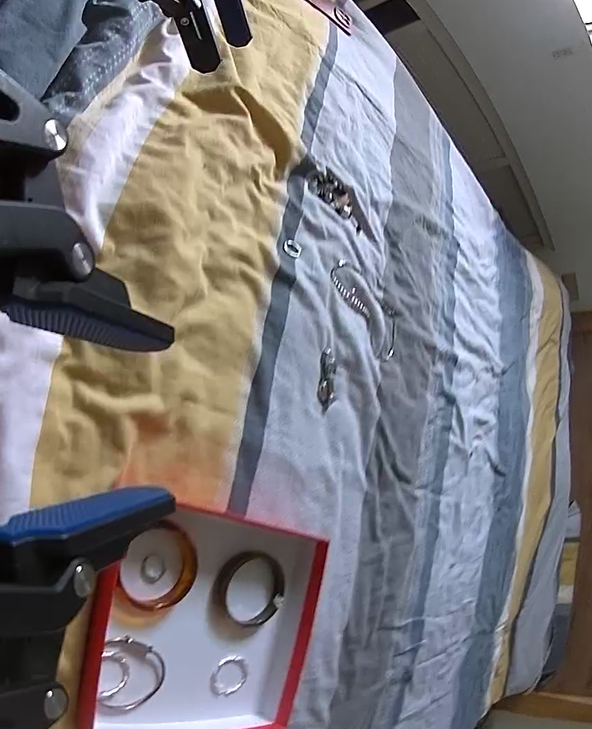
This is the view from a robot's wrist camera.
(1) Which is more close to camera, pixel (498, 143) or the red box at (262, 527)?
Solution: The red box at (262, 527)
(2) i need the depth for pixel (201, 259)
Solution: 35.2 cm
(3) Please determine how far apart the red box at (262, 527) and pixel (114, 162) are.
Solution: 33.0 cm
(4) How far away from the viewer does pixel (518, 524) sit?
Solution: 108.9 cm
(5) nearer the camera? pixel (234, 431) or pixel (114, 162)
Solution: Pixel (114, 162)
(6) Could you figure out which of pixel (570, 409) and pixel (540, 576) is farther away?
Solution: Pixel (570, 409)
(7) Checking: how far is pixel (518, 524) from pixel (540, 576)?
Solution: 36.3 cm
